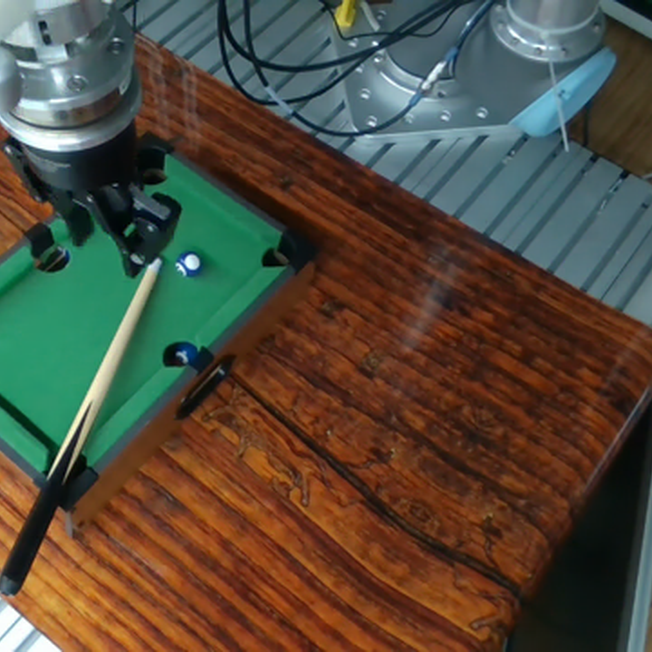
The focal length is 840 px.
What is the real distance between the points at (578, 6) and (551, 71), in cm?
7.7
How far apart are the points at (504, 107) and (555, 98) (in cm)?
6.2
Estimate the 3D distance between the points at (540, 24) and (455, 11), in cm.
12.7
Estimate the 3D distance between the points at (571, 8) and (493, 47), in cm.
10.0
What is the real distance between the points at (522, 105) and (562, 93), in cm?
4.4
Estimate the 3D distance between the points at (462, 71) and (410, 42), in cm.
7.9
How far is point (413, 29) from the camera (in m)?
0.945
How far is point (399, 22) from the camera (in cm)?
95.9
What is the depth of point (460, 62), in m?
0.915
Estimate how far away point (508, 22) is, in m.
0.833
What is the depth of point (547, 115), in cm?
86.6
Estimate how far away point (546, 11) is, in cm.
78.7
